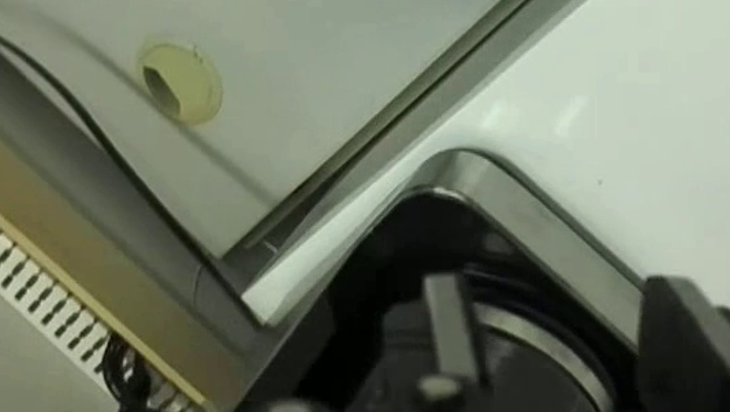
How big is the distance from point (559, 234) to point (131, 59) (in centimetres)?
42.9

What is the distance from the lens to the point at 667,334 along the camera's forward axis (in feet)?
0.519

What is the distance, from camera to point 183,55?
2.498 feet

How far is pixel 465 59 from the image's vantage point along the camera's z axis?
2.221 ft

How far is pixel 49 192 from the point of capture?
75.2 centimetres

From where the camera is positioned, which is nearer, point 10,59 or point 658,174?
point 658,174

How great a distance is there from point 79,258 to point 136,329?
0.067 metres

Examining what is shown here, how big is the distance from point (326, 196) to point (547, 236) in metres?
0.320

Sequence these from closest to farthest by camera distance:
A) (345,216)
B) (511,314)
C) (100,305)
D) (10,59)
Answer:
(511,314)
(345,216)
(100,305)
(10,59)

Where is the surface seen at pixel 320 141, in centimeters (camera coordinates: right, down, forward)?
(-3.3, -4.8, 75.1)

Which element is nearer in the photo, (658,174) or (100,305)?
(658,174)

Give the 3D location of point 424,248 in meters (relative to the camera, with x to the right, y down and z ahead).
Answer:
(0.030, 0.021, 0.496)

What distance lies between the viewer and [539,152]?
1.630 ft

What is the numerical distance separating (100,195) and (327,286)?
357mm

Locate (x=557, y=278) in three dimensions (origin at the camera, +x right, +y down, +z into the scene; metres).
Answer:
(0.088, 0.033, 0.459)

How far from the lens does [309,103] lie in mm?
738

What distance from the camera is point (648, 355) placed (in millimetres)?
168

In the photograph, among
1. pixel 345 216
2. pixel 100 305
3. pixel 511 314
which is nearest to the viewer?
pixel 511 314

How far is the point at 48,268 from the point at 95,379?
9.7 cm

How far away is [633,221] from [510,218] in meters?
0.067

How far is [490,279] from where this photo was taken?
1.565ft

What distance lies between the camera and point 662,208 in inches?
18.95
